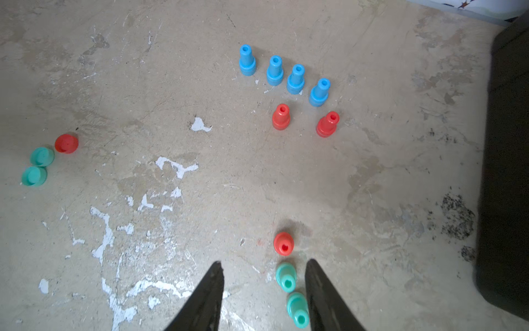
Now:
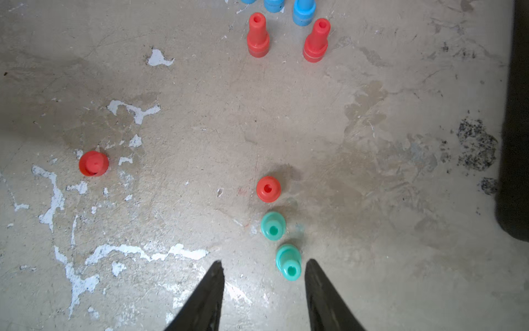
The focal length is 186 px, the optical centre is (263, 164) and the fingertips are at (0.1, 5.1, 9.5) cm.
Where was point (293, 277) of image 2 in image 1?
[302, 325]
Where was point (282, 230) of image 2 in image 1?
[294, 282]
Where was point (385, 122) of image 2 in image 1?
[381, 191]
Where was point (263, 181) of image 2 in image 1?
[278, 235]
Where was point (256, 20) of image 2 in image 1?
[282, 109]
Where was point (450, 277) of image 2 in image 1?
out of view
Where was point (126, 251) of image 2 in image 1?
[161, 287]
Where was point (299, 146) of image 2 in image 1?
[309, 207]
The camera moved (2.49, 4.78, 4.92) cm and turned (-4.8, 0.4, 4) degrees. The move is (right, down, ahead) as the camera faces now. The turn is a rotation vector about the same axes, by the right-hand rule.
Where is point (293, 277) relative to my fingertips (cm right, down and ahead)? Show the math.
Same point in image 1: (302, 325)
Lens distortion: small, but non-square pixels can throw off triangulation
Depth ≈ 16.3 cm
Right of the camera ≈ 2.6 cm
Down from the camera ≈ 9.2 cm
Offset = (right, down, depth) - fingertips = (2.6, 9.2, 16.3) - (0.1, 5.1, 9.5) = (2.5, 4.1, 6.8) cm
Between the fingers? no
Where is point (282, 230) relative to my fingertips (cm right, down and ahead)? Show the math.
Same point in image 1: (294, 282)
Lens distortion: small, but non-square pixels can throw off triangulation
Depth ≈ 16.9 cm
Right of the camera ≈ 1.8 cm
Down from the camera ≈ 5.6 cm
Offset = (right, down, depth) - fingertips = (1.8, 5.6, 16.9) - (0.1, 5.1, 9.5) = (1.7, 0.5, 7.4) cm
Between the fingers? no
